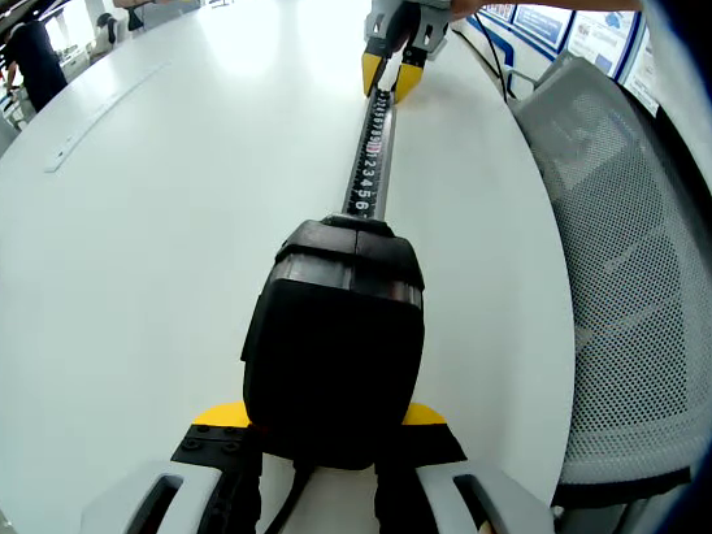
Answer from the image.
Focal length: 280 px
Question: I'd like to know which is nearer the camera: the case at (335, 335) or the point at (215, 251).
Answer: The case at (335, 335).

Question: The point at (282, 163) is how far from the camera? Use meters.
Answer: ~0.205 meters.

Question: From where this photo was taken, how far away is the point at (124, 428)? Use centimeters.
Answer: ~10.2 centimeters.

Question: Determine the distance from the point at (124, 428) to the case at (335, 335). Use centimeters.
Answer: ~16.9 centimeters.

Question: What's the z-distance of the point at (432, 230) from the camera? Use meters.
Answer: ~0.192 meters.

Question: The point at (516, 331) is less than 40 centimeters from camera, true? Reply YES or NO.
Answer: YES.

